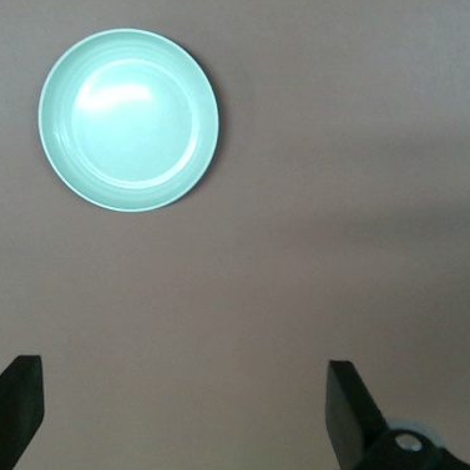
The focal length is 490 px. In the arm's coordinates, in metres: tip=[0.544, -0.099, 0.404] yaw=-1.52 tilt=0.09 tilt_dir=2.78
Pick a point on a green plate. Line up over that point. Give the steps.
Green plate: at (127, 121)
Going straight down, the gripper lands at: (219, 194)
Error right in the picture ≈ -0.103 m
Error up in the picture ≈ 0.087 m
Picture right, in the arm's axes = (cos(yaw), sin(yaw)) = (cos(-1.52), sin(-1.52)) = (0.051, -0.999)
Picture up, in the arm's axes = (-sin(yaw), cos(yaw)) = (0.999, 0.051)
Move = error right × picture right + error up × picture up = -0.103 × (0.051, -0.999) + 0.087 × (0.999, 0.051) = (0.082, 0.107) m
Goal = tip + move = (0.544, -0.099) + (0.082, 0.107) = (0.626, 0.008) m
Distance to move = √(0.082² + 0.107²) = 0.135 m
Lined up before moving (within 0.02 m)? 0.135 ≥ 0.02, so no
